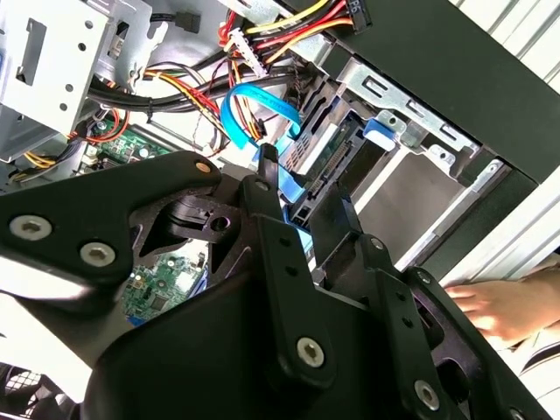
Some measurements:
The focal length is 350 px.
The point at (182, 213) vs the point at (328, 115): is the first one farther from the camera? True or false?
false
Could you estimate how far the point at (118, 364) is from the camera? In centimetres, please.
5.5
Depth order question: does the point at (219, 220) come after the point at (65, 72) going away from the camera? True or false?
false
